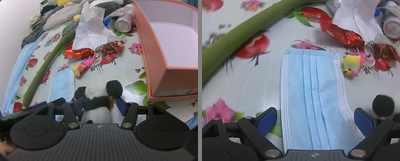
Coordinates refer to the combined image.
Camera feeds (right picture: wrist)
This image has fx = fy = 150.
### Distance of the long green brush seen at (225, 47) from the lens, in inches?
Looks like 7.3 inches.

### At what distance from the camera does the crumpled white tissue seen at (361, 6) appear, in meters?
Looks like 0.290 meters.

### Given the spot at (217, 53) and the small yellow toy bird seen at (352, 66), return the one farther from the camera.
The more distant is the small yellow toy bird seen at (352, 66).

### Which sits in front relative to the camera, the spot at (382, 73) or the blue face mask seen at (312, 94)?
The blue face mask seen at (312, 94).

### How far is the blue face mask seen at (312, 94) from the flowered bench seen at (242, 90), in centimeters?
About 9.3 centimeters.

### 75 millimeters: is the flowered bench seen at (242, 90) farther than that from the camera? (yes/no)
yes

